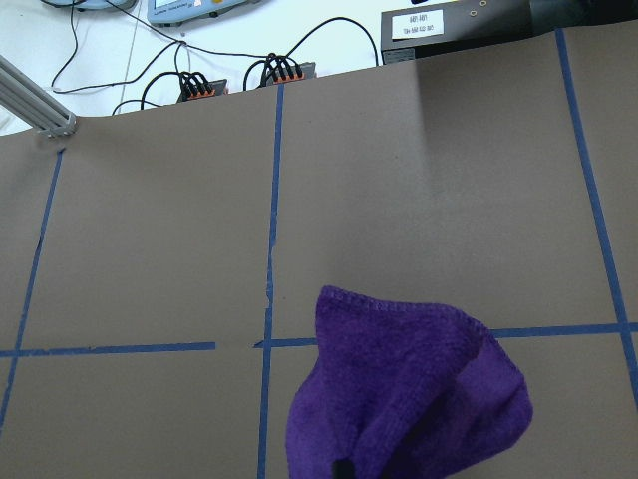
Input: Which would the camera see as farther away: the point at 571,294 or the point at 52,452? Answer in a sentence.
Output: Comparing the point at 571,294 with the point at 52,452, the object at greater depth is the point at 52,452.
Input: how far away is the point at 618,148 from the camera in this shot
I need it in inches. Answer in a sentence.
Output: The scene depth at the point at 618,148 is 21.7 inches.
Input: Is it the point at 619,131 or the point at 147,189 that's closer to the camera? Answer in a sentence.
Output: Weighing the point at 619,131 against the point at 147,189 for camera distance, the nearer is the point at 619,131.
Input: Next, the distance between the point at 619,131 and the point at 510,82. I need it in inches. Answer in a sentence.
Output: The direct distance between the point at 619,131 and the point at 510,82 works out to 5.8 inches.
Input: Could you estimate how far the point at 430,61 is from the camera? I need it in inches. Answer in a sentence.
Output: The distance from the camera to the point at 430,61 is 26.2 inches.
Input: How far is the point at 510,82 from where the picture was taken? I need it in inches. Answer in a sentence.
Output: The photo places the point at 510,82 at a depth of 24.3 inches.
